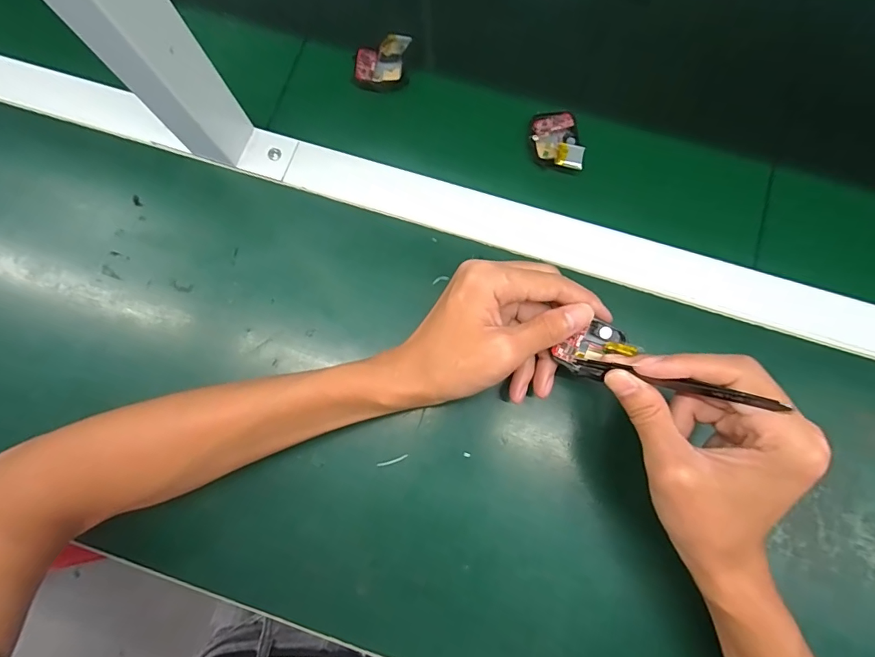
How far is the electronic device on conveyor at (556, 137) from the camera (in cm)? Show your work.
Opposite edges: (563, 111), (562, 169)
Actual size across the line of sight: about 4.7 cm
Apparent size = sqrt((563 - 562)^2 + (169 - 111)^2) = 58 px
Focal length: about 440 px
Depth = focal length * actual size / apparent size = 440 * 4.7 / 58 = 35.7 cm
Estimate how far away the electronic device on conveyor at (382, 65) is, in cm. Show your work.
Opposite edges: (355, 83), (411, 38)
Actual size across the line of sight: about 6.0 cm
Apparent size = sqrt((411 - 355)^2 + (83 - 38)^2) = 72 px
Depth = focal length * actual size / apparent size = 440 * 6.0 / 72 = 36.7 cm
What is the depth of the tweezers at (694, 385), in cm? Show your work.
Opposite edges: (577, 371), (791, 408)
Actual size across the line of sight: about 12.0 cm
Apparent size = sqrt((791 - 577)^2 + (408 - 371)^2) = 217 px
Depth = focal length * actual size / apparent size = 440 * 12.0 / 217 = 24.3 cm
